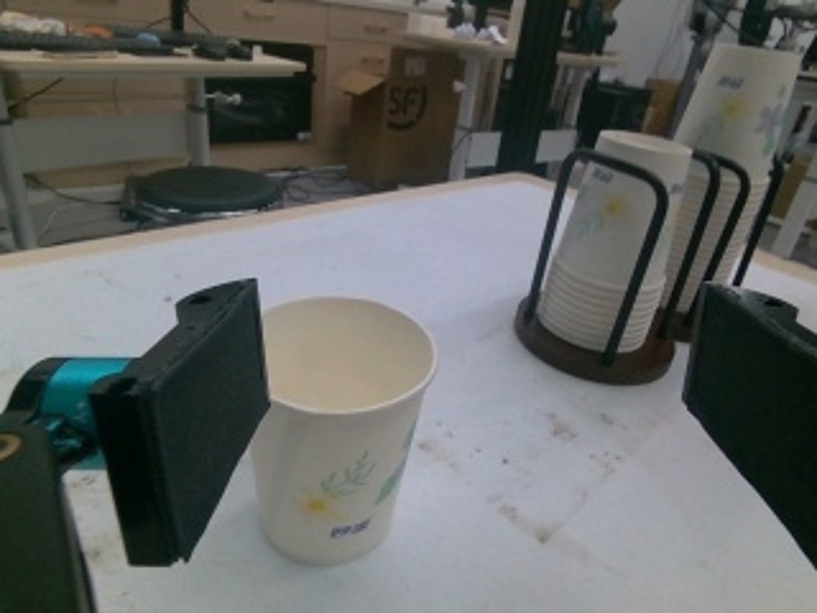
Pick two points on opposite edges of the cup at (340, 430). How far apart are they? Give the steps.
Physical size ≈ 10.1 cm
Edges: (328, 566), (353, 300)
Size in pixels = √((353 - 328)² + (566 - 300)²) = 267 px
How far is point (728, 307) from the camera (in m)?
0.092
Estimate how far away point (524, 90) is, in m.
1.513
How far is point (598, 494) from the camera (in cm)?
25.9
